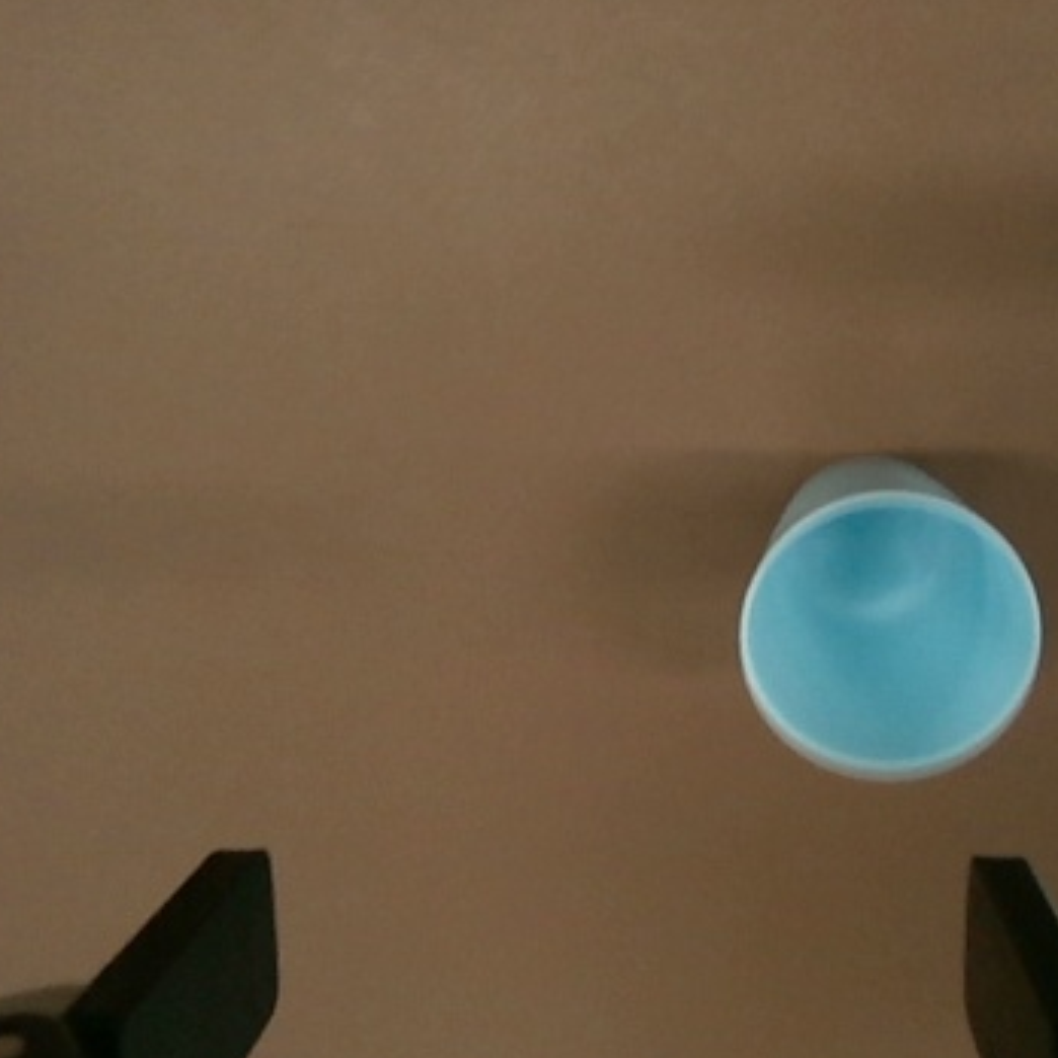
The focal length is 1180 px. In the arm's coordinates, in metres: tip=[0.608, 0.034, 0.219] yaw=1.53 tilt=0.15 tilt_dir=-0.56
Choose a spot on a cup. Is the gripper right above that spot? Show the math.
Cup: pixel (889, 624)
Spot straight below the gripper: (711, 523)
Offset right in the image ≈ 0.057 m
Offset up in the image ≈ -0.032 m
Image right, in the arm's axes = (cos(yaw), sin(yaw)) = (cos(1.53), sin(1.53)) = (0.041, 0.999)
Image up, in the arm's axes = (-sin(yaw), cos(yaw)) = (-0.999, 0.041)
Move = offset right · image right + offset up · image up = 0.057 · (0.041, 0.999) + (-0.032) · (-0.999, 0.041) = (0.034, 0.056) m
Target = tip + move = (0.608, 0.034) + (0.034, 0.056) = (0.642, 0.090) m
Length of the move = √(0.034² + 0.056²) = 0.066 m
Lined up (within 0.02 m)? 0.066 ≥ 0.02, so no
